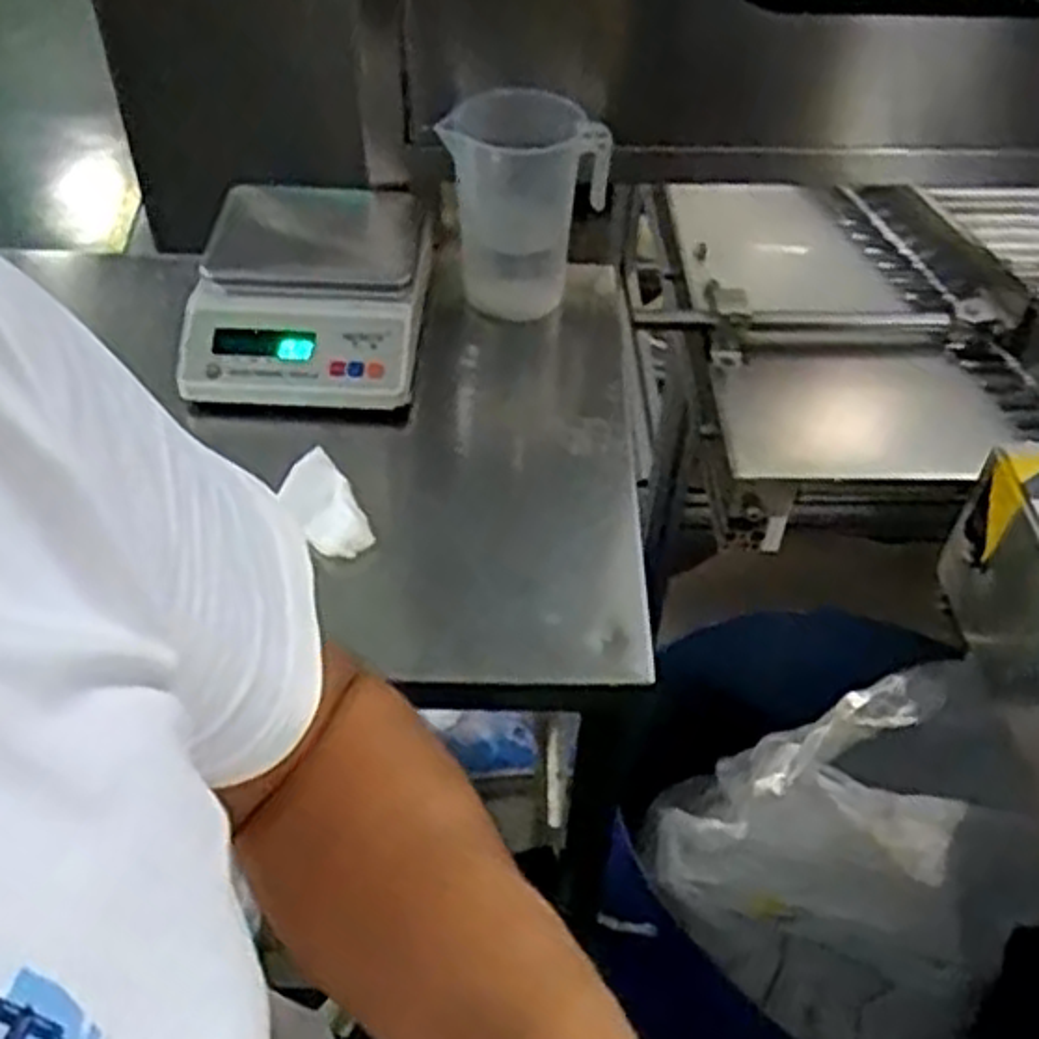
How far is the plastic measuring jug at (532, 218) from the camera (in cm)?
100.7
